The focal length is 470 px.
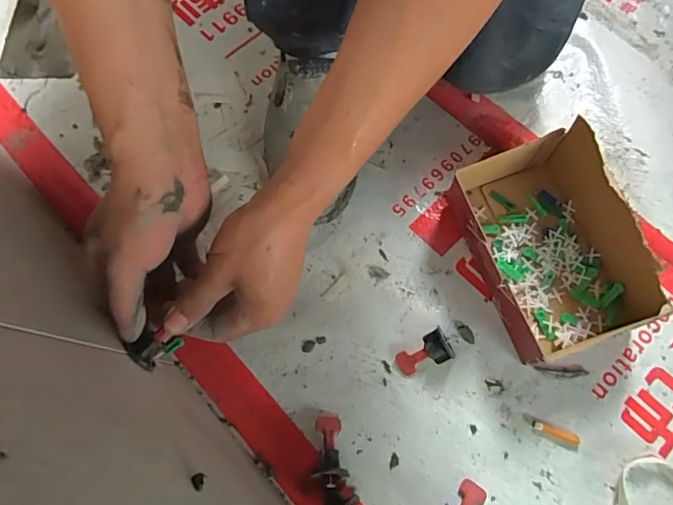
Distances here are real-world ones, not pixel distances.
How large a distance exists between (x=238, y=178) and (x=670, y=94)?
1.655ft

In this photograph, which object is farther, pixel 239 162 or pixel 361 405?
pixel 239 162

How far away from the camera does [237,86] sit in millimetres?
575

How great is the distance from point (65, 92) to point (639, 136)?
0.670m

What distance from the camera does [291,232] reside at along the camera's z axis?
363mm

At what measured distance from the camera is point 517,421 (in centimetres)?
43.1

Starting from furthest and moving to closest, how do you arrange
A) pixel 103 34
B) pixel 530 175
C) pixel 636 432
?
pixel 530 175
pixel 636 432
pixel 103 34

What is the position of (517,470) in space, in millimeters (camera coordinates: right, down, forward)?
(163, 195, 420)

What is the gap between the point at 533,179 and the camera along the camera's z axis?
1.606 feet

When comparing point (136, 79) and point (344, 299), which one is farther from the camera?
point (344, 299)

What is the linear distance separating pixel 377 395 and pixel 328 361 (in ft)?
0.183

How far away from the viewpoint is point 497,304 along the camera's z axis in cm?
46.0

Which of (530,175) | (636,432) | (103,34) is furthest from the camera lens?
(530,175)

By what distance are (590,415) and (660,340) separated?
0.105m

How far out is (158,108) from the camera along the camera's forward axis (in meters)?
0.336

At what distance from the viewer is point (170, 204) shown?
35.1 centimetres

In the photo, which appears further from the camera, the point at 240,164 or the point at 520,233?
the point at 240,164

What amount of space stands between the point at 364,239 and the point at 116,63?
0.275m

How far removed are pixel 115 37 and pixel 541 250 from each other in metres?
0.410

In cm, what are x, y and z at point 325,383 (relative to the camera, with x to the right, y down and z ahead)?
(-1.0, 12.4, 45.4)

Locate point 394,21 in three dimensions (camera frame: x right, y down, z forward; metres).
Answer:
(0.038, -0.151, 0.303)

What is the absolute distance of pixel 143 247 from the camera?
0.352 m

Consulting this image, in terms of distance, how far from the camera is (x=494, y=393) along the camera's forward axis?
44.0 cm
